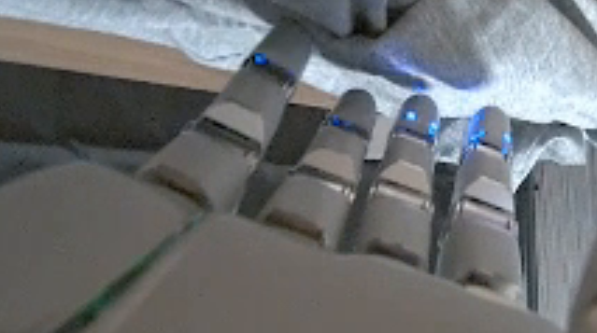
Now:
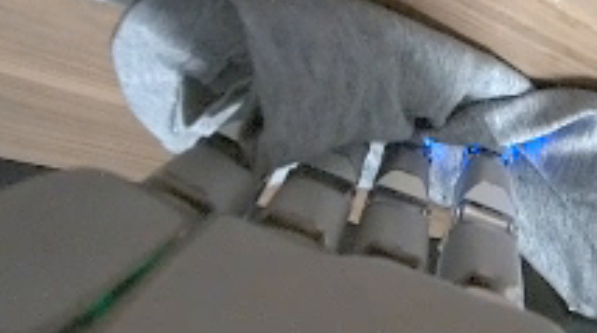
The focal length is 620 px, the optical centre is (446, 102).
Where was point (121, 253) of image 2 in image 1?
on the gripper
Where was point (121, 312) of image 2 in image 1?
on the gripper
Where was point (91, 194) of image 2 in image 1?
on the gripper
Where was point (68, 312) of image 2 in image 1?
on the gripper
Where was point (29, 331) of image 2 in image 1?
on the gripper
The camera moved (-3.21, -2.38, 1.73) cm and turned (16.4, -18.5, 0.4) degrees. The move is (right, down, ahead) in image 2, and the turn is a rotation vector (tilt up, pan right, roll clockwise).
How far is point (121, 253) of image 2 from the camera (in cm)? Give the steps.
Match in image 1: it moves with the camera, so can't triangulate
Estimated depth ~ 6.7 cm
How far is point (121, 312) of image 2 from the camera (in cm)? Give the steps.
Match in image 1: it moves with the camera, so can't triangulate
Estimated depth ~ 6.1 cm
